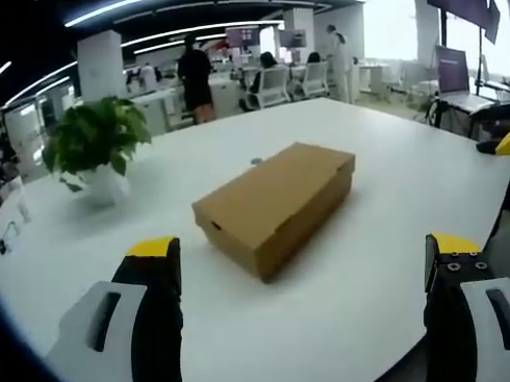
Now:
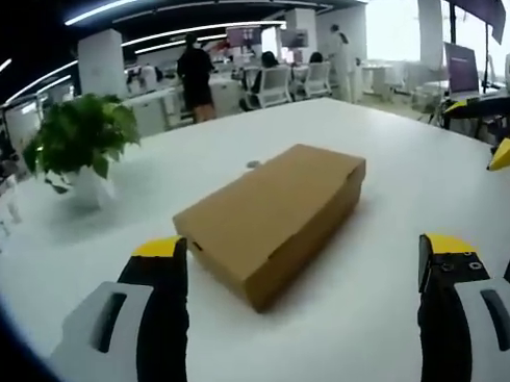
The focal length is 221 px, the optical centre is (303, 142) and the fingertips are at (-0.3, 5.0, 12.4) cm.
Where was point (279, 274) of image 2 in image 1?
[282, 248]
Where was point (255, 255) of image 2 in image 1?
[263, 230]
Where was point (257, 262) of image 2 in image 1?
[266, 234]
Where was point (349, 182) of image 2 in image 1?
[339, 174]
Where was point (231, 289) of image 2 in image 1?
[239, 264]
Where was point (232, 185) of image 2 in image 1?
[238, 179]
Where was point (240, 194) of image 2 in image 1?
[247, 185]
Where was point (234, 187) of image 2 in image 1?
[241, 181]
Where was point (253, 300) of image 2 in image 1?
[261, 270]
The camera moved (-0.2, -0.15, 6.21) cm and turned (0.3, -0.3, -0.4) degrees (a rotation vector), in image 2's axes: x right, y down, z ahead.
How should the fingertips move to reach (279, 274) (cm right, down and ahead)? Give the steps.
Match in image 1: (282, 248)
Lens distortion: too large to triangulate
Estimated depth ≈ 22.3 cm
Right of the camera ≈ -2.8 cm
Down from the camera ≈ 15.4 cm
Offset = (right, down, depth) − fingertips = (-2.8, 15.4, 22.3) − (-0.3, 5.0, 12.4) = (-2.5, 10.4, 9.9) cm
Would the fingertips close on that exact spot? no
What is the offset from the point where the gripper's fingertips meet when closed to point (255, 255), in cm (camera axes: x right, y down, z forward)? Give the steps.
Match in image 1: (263, 230)
Lens distortion: too large to triangulate
Estimated depth ≈ 20.3 cm
Right of the camera ≈ -5.0 cm
Down from the camera ≈ 11.7 cm
Offset = (right, down, depth) − fingertips = (-5.0, 11.7, 20.3) − (-0.3, 5.0, 12.4) = (-4.7, 6.7, 7.9) cm
Would the fingertips close on that exact spot? no
